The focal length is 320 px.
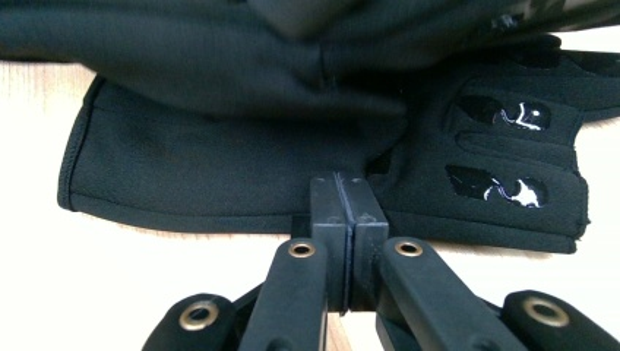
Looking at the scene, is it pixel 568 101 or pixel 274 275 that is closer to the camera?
pixel 274 275

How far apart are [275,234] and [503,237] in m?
0.082

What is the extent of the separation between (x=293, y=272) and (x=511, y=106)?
13.3 cm

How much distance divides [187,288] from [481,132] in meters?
0.138

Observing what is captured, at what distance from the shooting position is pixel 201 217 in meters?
0.117

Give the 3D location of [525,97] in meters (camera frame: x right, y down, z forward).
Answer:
(0.099, -0.036, 0.145)

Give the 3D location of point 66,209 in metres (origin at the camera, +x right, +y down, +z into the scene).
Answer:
(-0.096, 0.014, 0.125)

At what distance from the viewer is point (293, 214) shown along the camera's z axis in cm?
11.8

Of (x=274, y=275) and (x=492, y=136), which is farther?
(x=492, y=136)

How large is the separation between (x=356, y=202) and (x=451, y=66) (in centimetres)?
10.8

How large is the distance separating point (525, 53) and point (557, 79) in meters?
0.020

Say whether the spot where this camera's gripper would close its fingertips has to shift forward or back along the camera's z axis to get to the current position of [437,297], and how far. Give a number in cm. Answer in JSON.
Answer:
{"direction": "back", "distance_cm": 5.8}

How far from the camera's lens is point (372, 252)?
77 mm

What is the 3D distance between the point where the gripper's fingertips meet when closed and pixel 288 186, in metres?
0.019

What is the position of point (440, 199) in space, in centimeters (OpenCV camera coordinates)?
(4.9, 0.9, 11.8)

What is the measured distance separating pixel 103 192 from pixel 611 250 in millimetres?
209

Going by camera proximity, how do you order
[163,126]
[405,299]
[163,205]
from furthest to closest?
1. [163,126]
2. [163,205]
3. [405,299]

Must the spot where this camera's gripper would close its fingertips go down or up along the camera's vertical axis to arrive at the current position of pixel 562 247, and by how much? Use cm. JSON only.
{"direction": "down", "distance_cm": 1.9}

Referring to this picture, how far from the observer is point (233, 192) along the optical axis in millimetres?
120

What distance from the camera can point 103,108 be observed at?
0.142 meters

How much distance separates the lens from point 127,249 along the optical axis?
0.416 ft

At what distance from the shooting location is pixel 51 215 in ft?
0.430

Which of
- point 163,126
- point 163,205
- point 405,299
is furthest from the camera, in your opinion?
point 163,126

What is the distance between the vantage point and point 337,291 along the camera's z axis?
0.257 ft

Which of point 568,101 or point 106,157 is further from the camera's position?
point 568,101

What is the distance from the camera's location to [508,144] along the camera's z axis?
13.4 centimetres

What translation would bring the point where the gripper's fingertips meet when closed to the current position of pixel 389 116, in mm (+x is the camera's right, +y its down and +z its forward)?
(25, -31, 22)
